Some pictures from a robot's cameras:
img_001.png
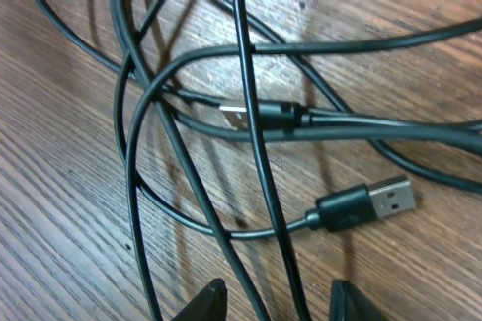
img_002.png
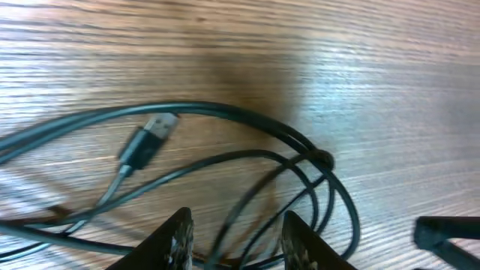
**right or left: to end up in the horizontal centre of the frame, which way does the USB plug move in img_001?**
left

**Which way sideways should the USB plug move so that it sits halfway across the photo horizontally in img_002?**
right

